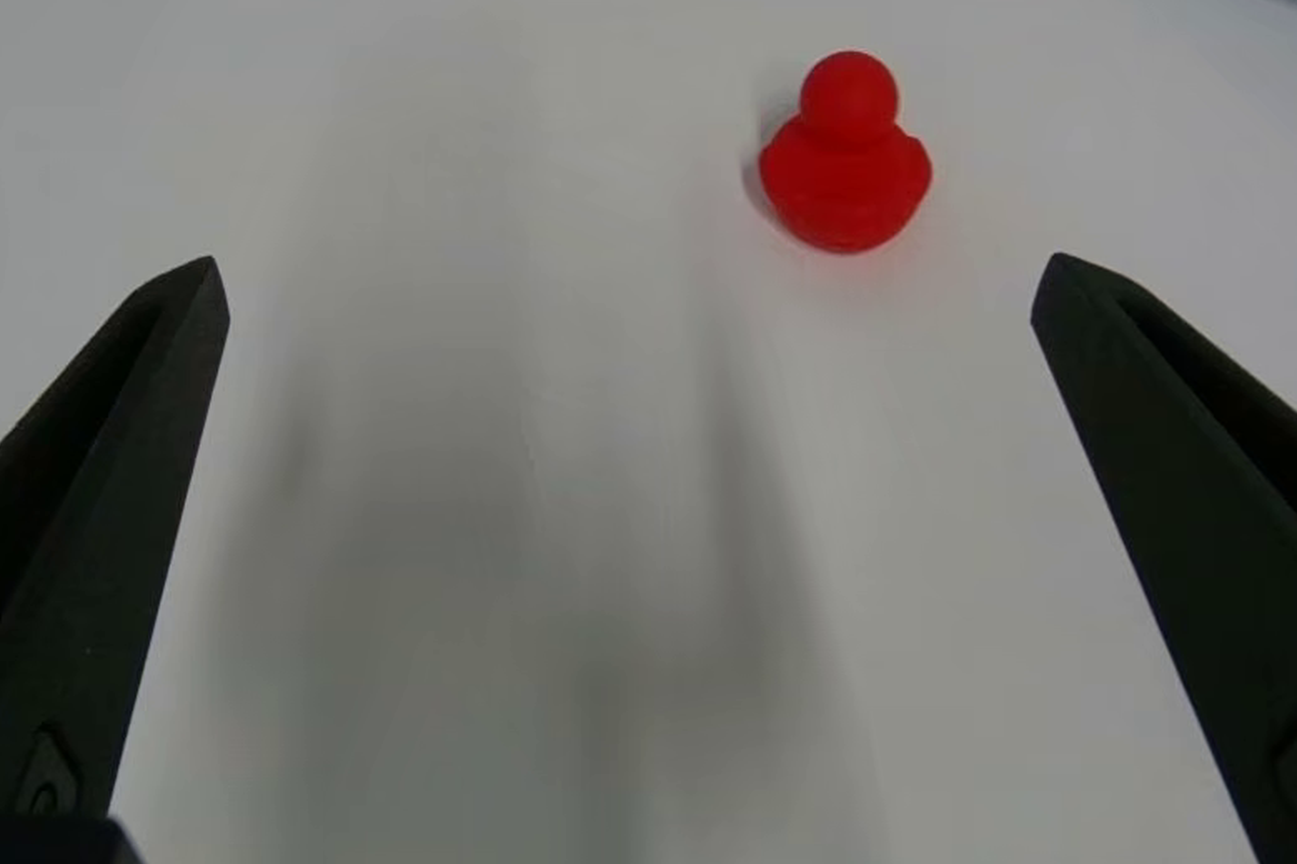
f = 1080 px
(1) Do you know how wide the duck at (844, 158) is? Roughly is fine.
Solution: About 0.04 meters across.
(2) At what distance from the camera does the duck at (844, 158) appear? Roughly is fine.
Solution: Looks like 0.28 meters.
